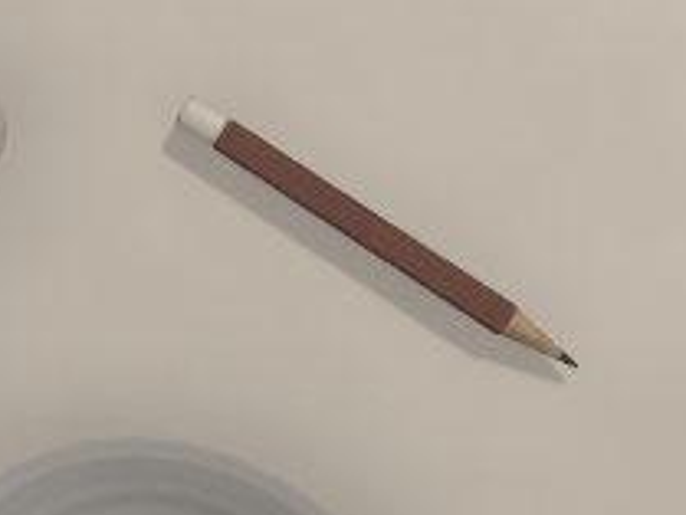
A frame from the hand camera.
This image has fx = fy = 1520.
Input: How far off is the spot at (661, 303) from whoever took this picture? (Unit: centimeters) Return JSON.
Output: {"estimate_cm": 44.9}
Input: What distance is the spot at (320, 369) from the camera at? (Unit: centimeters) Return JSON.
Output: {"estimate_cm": 46.5}
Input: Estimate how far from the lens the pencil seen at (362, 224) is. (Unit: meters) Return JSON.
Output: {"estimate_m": 0.443}
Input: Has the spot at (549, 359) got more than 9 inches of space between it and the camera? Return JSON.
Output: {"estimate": true}
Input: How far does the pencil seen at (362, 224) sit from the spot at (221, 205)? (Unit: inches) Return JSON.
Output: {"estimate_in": 1.7}
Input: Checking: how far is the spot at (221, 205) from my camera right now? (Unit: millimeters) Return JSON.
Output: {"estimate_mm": 457}
